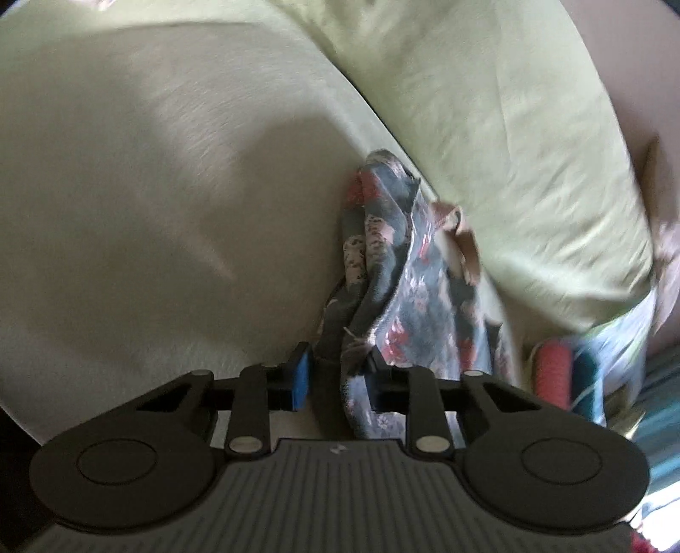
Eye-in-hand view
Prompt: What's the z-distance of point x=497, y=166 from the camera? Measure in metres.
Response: 0.50 metres

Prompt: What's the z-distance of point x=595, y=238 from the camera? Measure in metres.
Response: 0.52 metres

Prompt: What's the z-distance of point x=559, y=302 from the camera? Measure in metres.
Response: 0.64 metres

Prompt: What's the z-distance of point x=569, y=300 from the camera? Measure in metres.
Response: 0.63 metres

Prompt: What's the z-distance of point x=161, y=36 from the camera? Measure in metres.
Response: 0.20 metres

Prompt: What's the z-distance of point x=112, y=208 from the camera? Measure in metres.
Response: 0.13 metres

